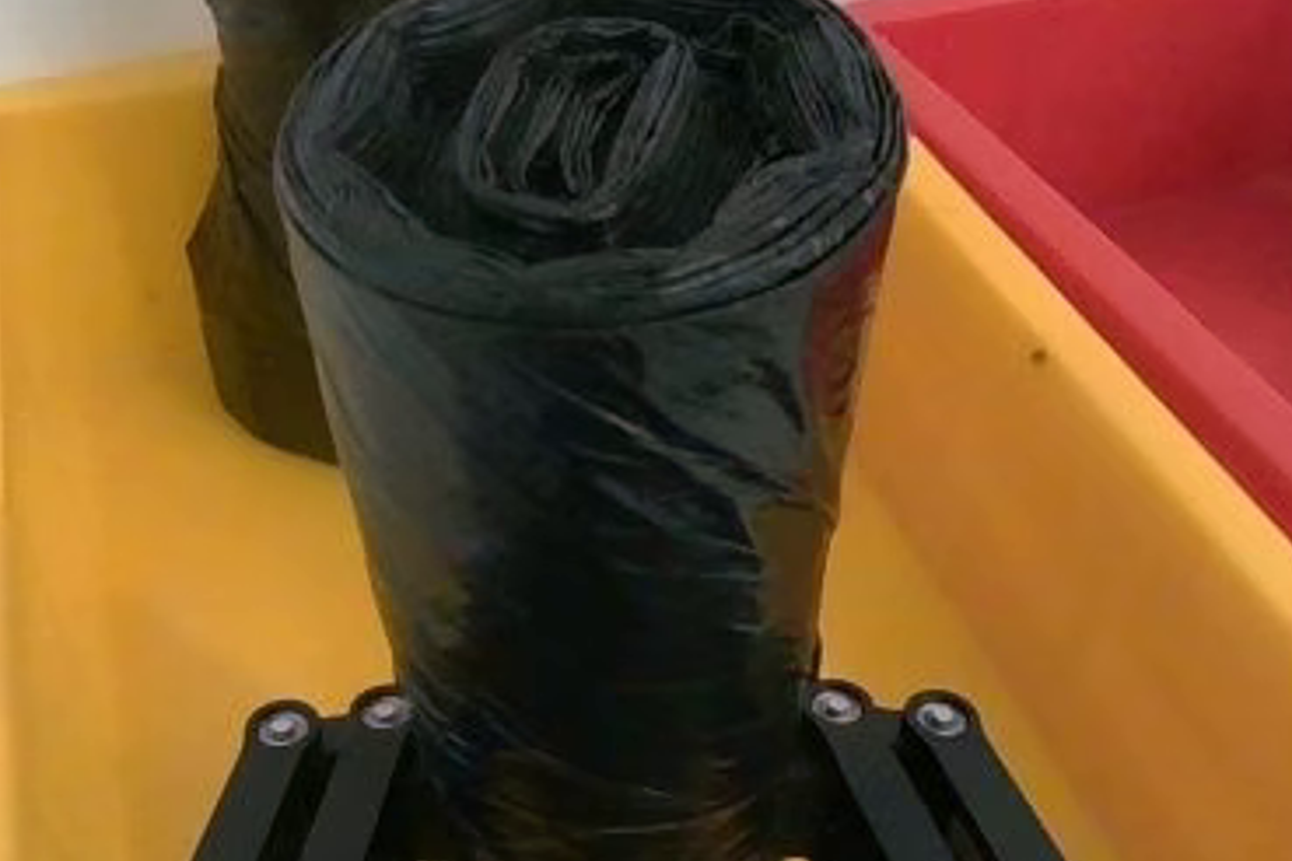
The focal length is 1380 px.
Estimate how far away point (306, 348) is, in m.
0.28
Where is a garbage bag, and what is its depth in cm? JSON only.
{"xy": [596, 334], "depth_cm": 8.7}
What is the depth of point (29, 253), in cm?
28.2
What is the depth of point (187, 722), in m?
0.25
